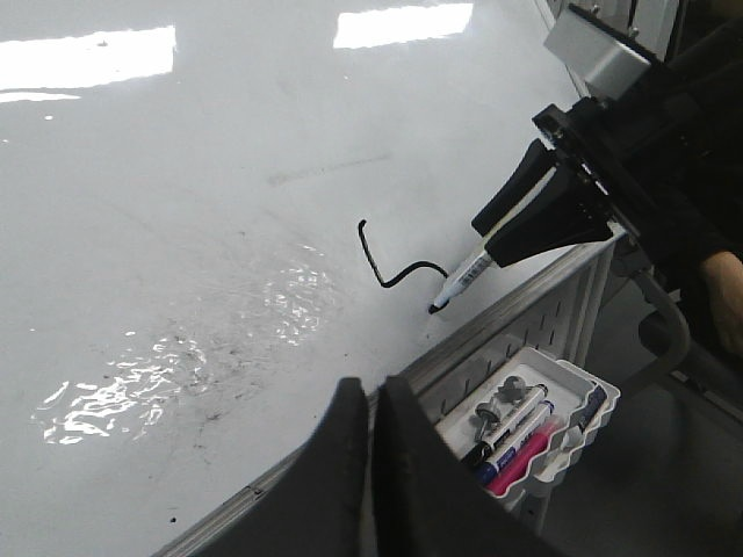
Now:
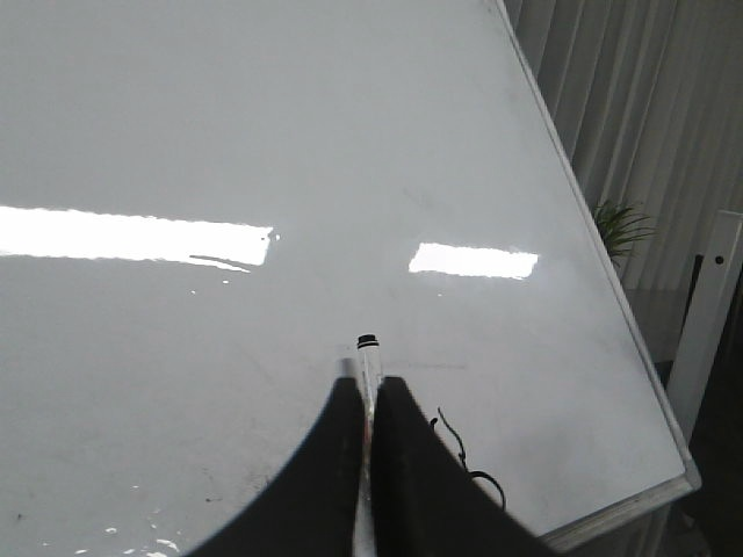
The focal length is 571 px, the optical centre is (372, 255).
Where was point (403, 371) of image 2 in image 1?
[318, 179]
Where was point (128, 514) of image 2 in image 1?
[7, 419]
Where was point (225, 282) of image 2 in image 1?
[48, 118]
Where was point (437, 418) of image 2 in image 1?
[364, 220]
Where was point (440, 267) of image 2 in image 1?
[344, 43]
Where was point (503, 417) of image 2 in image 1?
[438, 200]
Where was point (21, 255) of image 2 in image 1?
out of view
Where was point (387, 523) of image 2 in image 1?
on the gripper
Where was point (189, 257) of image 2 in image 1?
out of view
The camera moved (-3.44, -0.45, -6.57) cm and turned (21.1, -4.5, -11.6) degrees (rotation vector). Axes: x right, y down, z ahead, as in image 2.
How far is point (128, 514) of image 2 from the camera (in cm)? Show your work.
In image 1: (7, 419)
Lens distortion: small
With the camera's turn undone = (7, 419) rotated by (-21.1, 4.5, 11.6) degrees = (-37, 578)
Parallax in x = -37 - 128 = -165 px
Pixels from centre = -37 - 372 = -409 px
Depth = (focal length * move right - pixels from centre * move ahead) / parallax = (571 * (-3.44) - (-409) * (-6.57)) / (-165) = (-1964.24 - 2687.13) / (-165) = -4651.37 / (-165) = 28.2 cm
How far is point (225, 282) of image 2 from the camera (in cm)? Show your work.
In image 1: (48, 118)
Lens distortion: small
With the camera's turn undone = (48, 118) rotated by (-21.1, 4.5, 11.6) degrees = (126, 278)
Parallax in x = 126 - 225 = -99 px
Pixels from centre = 126 - 372 = -246 px
Depth = (focal length * move right - pixels from centre * move ahead) / parallax = (571 * (-3.44) - (-246) * (-6.57)) / (-99) = (-1964.24 - 1616.22) / (-99) = -3580.46 / (-99) = 36.2 cm
